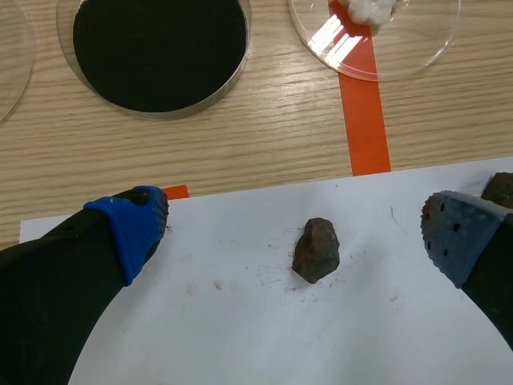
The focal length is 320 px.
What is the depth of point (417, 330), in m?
0.155
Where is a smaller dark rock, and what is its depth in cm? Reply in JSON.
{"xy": [316, 254], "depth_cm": 13.1}
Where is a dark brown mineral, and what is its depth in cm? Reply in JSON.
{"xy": [498, 192], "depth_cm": 15.0}
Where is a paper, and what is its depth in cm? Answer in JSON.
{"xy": [216, 310], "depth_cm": 15.0}
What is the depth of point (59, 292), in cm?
6.6
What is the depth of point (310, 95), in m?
0.157
